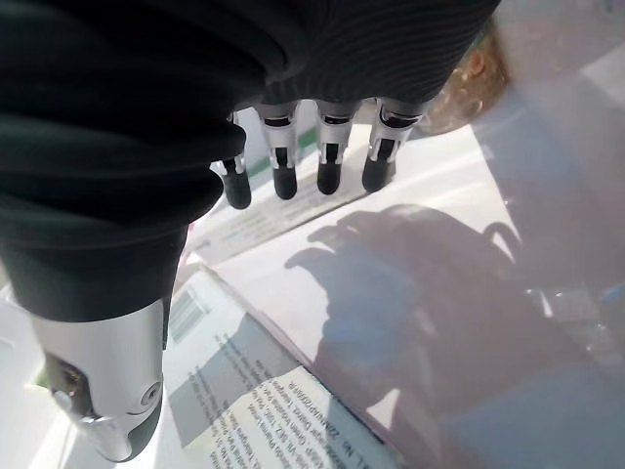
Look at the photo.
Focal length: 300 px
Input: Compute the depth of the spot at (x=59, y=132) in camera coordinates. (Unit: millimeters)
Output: about 41 mm
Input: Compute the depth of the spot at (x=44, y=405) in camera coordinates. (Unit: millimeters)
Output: about 270 mm
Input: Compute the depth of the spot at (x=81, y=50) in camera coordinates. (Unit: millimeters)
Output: about 38 mm
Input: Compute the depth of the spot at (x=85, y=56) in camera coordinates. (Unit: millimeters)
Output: about 39 mm
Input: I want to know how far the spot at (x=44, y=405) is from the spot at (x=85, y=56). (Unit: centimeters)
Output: about 36.0 cm
